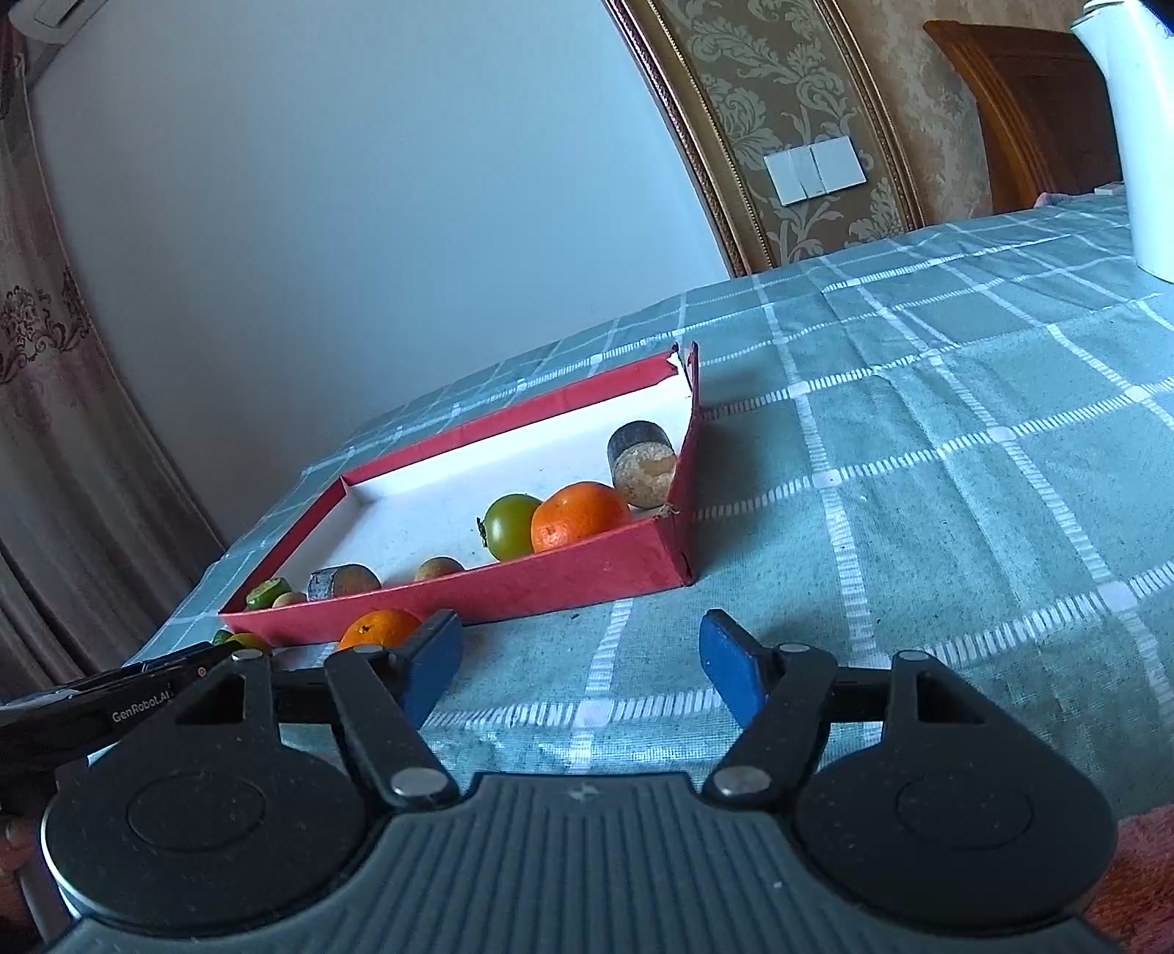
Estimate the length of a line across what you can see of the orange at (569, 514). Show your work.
Actual span ≈ 4.1 cm
Endpoints: (530, 528), (621, 496)
Apparent span = √((621 − 530)² + (528 − 496)²) = 96 px
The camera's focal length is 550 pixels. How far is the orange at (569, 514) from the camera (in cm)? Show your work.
Depth = focal length × actual span ÷ apparent span = 550 × 4.1 ÷ 96 = 23.5 cm
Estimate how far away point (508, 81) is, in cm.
72.1
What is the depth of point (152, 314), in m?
0.864
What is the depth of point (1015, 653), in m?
0.115
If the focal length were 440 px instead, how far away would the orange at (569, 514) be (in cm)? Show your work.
Depth = focal length × actual span ÷ apparent span = 440 × 4.1 ÷ 96 = 18.8 cm
